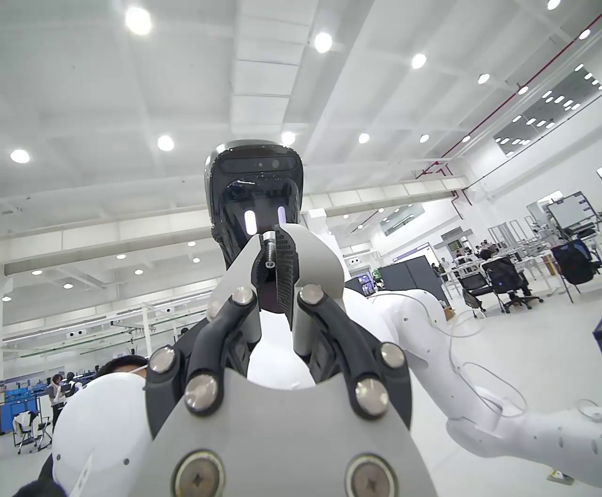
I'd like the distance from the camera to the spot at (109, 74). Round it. ~2.6 metres
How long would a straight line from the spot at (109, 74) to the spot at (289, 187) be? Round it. ~3.7 metres
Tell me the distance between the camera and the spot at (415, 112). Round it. ~4.5 metres
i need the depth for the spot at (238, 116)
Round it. ~3.5 metres
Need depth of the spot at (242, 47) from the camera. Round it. ~2.7 metres
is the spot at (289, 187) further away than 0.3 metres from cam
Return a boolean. true
